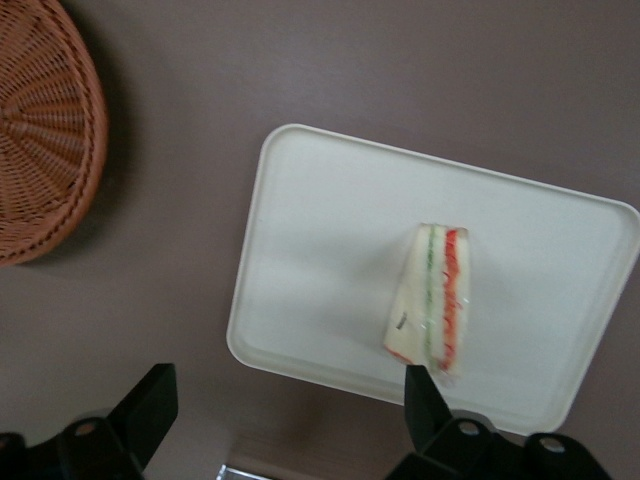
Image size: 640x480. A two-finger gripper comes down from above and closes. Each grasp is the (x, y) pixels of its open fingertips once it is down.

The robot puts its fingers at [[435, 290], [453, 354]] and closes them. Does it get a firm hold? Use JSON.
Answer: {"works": false, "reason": "slips"}

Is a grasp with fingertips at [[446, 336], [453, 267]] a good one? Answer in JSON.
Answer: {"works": false, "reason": "finger_hits_object"}

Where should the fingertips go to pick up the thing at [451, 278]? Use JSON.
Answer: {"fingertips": [[406, 311], [490, 306]]}

